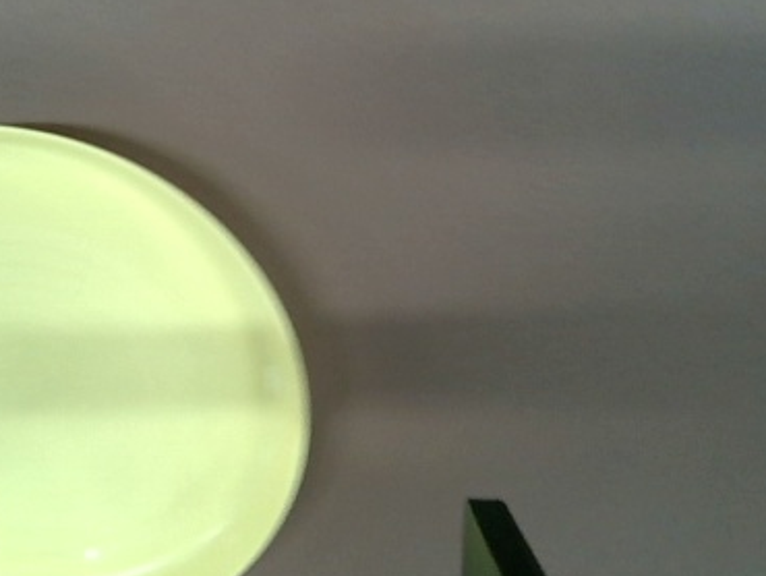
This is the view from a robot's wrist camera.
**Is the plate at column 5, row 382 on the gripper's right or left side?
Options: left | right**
left

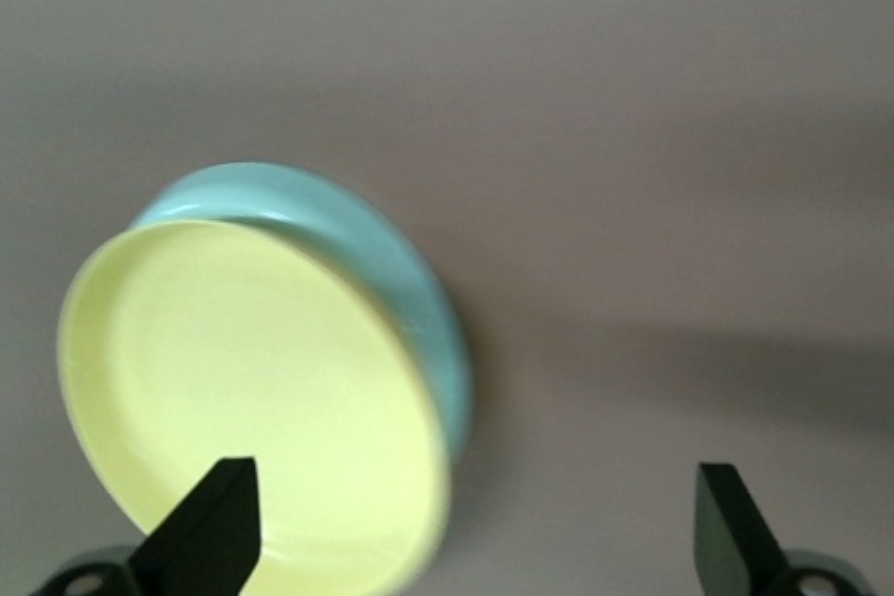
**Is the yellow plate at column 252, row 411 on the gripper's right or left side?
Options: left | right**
left

